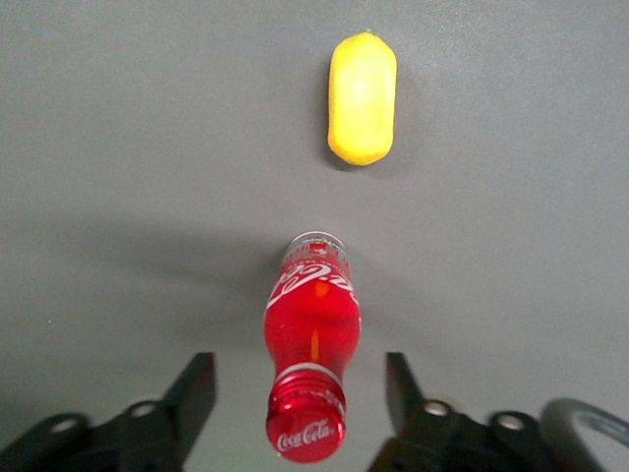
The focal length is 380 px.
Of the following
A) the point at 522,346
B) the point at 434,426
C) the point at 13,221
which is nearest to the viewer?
the point at 434,426

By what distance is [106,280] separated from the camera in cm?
30.8

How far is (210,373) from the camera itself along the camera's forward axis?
142mm

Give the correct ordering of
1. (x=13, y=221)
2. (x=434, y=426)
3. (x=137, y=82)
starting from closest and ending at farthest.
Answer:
(x=434, y=426)
(x=137, y=82)
(x=13, y=221)

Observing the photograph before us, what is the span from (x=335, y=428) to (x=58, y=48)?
30.7cm

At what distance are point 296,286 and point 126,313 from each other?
0.649ft

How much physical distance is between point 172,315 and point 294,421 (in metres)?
0.223

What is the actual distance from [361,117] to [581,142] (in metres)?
0.179

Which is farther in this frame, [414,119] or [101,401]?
[101,401]

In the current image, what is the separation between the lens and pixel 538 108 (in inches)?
10.95

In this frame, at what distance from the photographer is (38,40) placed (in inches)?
10.40

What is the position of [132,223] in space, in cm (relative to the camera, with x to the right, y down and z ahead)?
(-14.7, -1.0, 29.7)

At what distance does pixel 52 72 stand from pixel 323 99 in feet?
0.642

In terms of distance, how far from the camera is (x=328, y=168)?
0.943 ft

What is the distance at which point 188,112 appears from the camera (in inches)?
10.89

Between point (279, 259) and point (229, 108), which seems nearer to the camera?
point (229, 108)

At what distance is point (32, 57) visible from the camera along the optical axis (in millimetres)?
267

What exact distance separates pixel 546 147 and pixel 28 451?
1.092 ft

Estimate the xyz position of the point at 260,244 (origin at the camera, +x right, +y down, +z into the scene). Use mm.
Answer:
(-46, 6, 302)

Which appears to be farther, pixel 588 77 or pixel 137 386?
pixel 137 386

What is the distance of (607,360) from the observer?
331 mm

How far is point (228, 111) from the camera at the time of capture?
0.277m

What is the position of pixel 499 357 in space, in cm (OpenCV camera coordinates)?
(15.8, 10.6, 32.9)
